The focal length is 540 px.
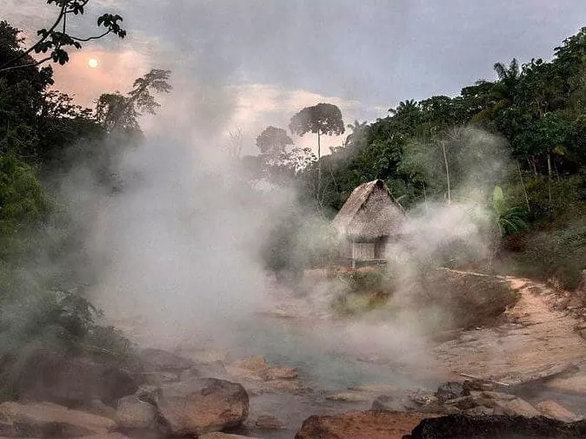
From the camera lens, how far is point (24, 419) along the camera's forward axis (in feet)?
17.8

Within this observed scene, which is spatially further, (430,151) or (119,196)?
(430,151)

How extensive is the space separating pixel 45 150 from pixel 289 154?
1792 cm

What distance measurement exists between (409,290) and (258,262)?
215 inches

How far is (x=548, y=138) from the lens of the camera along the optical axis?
19.3 m

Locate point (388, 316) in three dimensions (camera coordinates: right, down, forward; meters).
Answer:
(2.35, 2.39, 13.31)

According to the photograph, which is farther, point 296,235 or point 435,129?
point 435,129

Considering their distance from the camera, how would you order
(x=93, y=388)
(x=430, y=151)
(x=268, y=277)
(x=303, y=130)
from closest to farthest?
(x=93, y=388) → (x=268, y=277) → (x=430, y=151) → (x=303, y=130)

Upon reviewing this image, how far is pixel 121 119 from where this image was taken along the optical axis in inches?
873

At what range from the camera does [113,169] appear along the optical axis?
1536 cm

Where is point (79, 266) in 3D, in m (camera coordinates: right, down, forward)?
(-4.70, 1.04, 11.90)

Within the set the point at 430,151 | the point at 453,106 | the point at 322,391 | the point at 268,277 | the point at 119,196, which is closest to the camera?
the point at 322,391

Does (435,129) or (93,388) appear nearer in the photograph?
(93,388)

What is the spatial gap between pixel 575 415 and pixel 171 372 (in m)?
5.52

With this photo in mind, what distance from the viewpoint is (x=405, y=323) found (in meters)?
12.6

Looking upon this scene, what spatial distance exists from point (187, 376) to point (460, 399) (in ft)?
12.6

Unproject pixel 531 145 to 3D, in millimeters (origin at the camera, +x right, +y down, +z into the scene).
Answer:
(8808, -2747, 19984)

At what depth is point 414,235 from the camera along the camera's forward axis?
20016mm

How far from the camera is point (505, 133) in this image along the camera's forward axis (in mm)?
23203

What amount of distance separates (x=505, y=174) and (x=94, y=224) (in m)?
16.6

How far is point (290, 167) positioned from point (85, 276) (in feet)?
69.3

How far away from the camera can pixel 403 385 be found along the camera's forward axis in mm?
8430

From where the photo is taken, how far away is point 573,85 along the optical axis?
2389 centimetres
